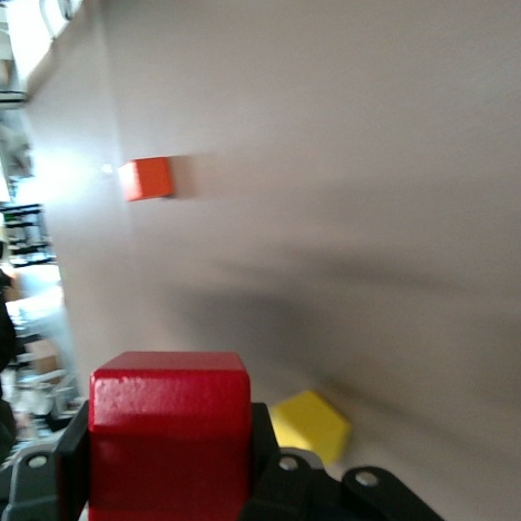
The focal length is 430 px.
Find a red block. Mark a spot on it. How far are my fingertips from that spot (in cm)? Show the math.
Where the fingertips would meet: at (178, 425), depth ~ 16.4 cm
Red block: at (170, 412), depth ~ 13.4 cm
Forward = object depth - fingertip depth = 13.4 - 16.4 = -3.0 cm
Right of the fingertips ~ 0.0 cm
Down from the fingertips ~ -1.5 cm
Straight-line distance = sqrt(forward**2 + right**2 + down**2) = sqrt((-3.0)**2 + 0.0**2 + (-1.5)**2) = 3.4 cm
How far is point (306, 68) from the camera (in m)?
0.333
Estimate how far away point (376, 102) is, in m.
0.287
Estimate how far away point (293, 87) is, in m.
0.348
